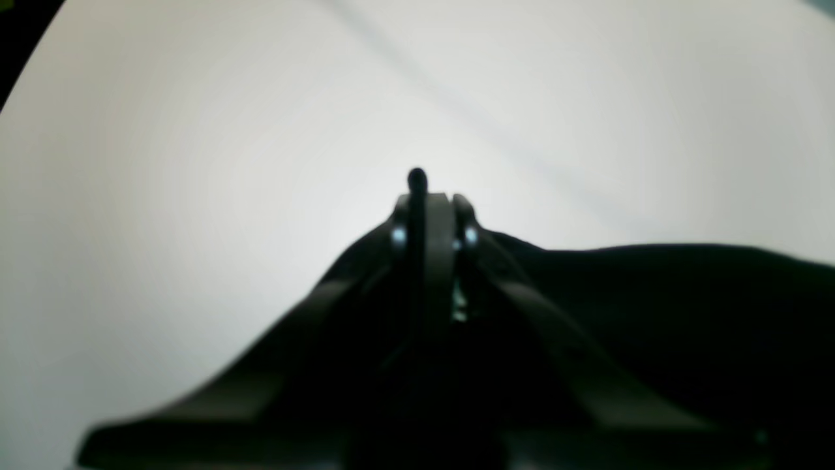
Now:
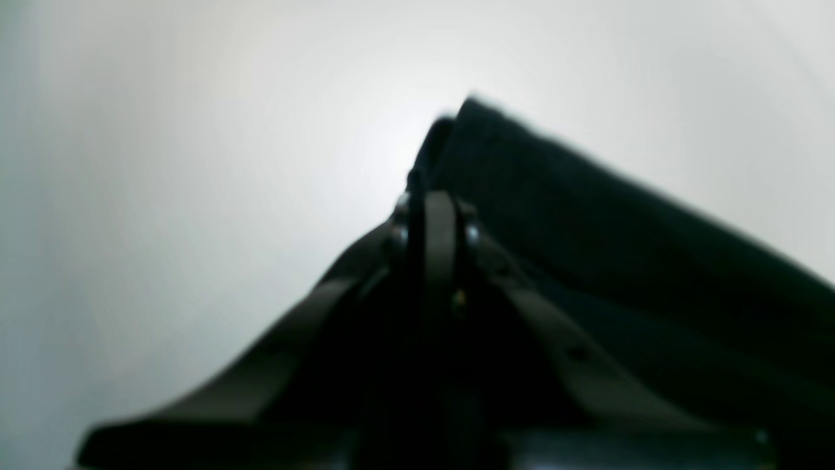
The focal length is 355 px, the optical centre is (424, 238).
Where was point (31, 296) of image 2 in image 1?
out of view
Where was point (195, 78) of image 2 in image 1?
out of view
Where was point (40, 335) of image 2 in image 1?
out of view
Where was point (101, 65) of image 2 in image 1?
out of view
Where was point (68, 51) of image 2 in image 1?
out of view
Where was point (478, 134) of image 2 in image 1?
out of view
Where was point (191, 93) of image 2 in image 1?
out of view
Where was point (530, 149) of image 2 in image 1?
out of view
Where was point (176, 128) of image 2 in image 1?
out of view
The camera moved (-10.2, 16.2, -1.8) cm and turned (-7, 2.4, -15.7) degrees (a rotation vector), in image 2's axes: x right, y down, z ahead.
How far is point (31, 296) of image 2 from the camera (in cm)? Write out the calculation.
Match in image 1: out of view, so can't triangulate
Estimated depth: about 13.2 cm
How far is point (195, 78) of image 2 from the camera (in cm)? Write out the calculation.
Match in image 1: out of view, so can't triangulate
Estimated depth: about 16.7 cm
